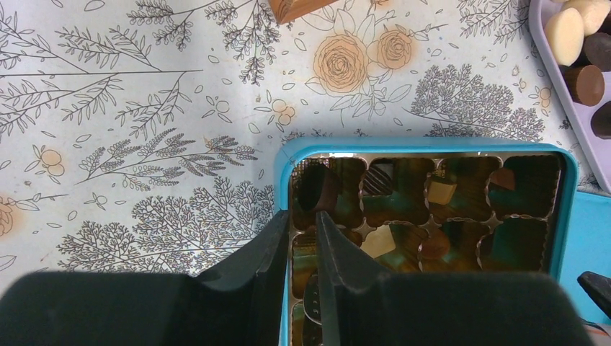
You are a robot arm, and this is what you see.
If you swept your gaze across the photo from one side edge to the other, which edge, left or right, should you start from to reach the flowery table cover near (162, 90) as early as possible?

left

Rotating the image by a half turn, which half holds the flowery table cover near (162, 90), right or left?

right

